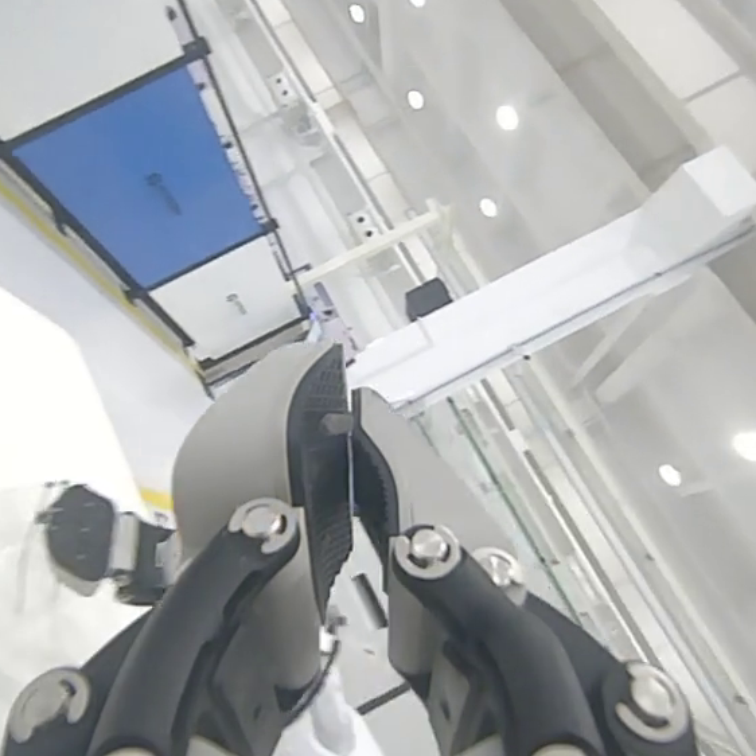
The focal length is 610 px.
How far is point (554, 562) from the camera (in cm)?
530.4
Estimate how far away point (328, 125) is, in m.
5.570
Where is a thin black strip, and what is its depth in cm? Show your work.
Position in the image: (191, 51)
Edge pixels: (13, 150), (206, 46)
Size in pixels = √((206 - 13)² + (150 - 46)²) = 219 px
Physical size ≈ 85.0 cm
Distance = focal length · physical size / size in pixels = 610 · 85.0 / 219 = 236.8 cm
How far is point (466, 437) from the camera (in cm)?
558.9
